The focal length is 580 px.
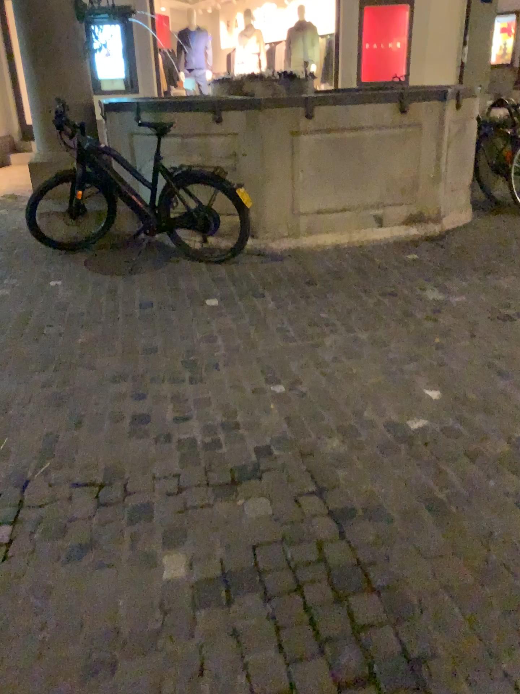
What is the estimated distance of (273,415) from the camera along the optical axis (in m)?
2.43

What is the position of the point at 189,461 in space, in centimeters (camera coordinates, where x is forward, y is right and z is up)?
(214, -26, -45)

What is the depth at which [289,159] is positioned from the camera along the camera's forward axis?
4.18m

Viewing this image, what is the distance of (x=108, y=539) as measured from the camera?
1771 millimetres

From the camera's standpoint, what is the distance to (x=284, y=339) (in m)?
3.12

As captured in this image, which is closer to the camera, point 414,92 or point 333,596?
point 333,596

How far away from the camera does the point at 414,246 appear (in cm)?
455

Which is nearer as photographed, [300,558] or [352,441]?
[300,558]

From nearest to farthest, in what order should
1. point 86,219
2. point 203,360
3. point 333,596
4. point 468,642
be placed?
point 468,642 → point 333,596 → point 203,360 → point 86,219

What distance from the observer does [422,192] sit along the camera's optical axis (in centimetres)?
455

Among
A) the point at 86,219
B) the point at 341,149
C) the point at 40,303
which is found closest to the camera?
the point at 40,303

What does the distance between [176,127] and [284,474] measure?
3125 mm

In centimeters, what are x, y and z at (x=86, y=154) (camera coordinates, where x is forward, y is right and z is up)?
(408, -122, 131)

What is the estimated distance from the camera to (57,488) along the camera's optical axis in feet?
6.61

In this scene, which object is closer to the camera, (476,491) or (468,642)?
(468,642)

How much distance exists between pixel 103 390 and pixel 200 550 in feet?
3.81

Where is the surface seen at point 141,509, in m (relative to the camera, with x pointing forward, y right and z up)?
(1.89, -0.39, -0.56)

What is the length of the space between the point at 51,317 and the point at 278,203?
184cm

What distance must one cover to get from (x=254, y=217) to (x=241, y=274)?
1.70 feet

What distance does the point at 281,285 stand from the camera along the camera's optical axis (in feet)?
12.6

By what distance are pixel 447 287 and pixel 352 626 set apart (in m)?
2.79

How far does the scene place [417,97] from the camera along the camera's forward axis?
428 cm

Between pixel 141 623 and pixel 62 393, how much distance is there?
1398mm
